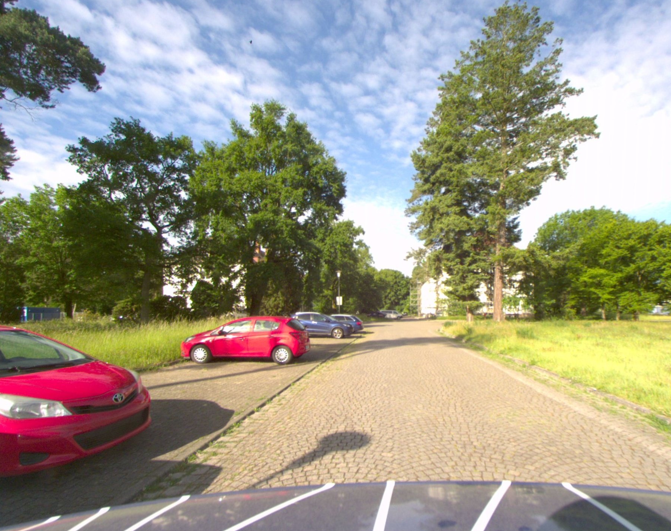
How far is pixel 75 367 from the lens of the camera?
4796 mm

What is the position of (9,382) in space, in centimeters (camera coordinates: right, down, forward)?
(-333, 125, 407)

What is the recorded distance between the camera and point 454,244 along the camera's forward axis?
32.4 metres

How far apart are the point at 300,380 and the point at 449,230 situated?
24726 millimetres

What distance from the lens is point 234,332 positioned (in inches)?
491

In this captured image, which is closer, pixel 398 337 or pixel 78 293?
pixel 398 337

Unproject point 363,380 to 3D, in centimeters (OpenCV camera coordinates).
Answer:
(72, 280, 812)

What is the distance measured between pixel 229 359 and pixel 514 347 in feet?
31.9

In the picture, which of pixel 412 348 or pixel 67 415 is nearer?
pixel 67 415

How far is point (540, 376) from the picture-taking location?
25.3 feet

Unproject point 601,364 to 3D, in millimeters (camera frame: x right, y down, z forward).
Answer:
(7071, 2571, 7812)

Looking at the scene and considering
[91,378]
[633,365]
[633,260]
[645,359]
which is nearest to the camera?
[91,378]

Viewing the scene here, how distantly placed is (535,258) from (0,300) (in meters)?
56.0

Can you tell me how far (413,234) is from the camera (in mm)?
38181

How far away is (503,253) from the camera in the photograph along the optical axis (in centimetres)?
2636

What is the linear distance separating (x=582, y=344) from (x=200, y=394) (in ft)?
45.4

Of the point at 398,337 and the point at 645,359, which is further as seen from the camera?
the point at 398,337

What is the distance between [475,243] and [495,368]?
2329cm

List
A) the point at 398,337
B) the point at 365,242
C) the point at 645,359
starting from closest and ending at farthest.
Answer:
the point at 645,359, the point at 398,337, the point at 365,242

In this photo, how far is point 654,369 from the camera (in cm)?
678

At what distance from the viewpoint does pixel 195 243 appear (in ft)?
109

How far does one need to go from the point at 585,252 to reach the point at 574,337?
86.1 ft

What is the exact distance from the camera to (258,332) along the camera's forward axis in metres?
11.2
